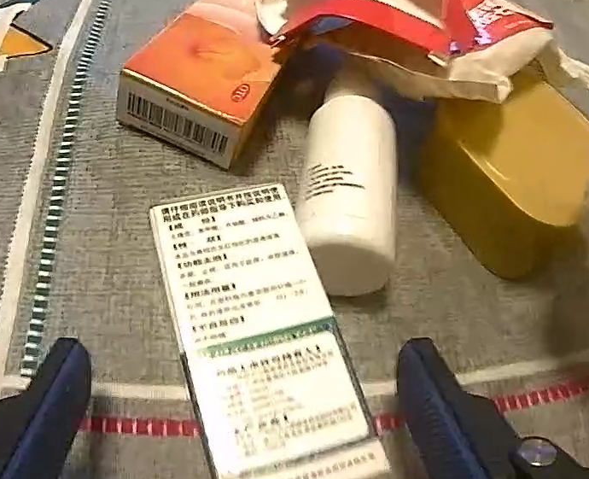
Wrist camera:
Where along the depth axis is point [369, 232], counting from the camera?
5.4 inches

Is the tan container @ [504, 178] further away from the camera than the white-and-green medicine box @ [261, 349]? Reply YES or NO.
YES

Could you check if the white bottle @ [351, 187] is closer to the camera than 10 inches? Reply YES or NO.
YES

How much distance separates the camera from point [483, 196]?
6.2 inches

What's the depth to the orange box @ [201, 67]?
6.7 inches

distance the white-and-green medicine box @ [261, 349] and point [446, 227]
3.7 inches

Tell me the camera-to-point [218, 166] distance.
7.0 inches

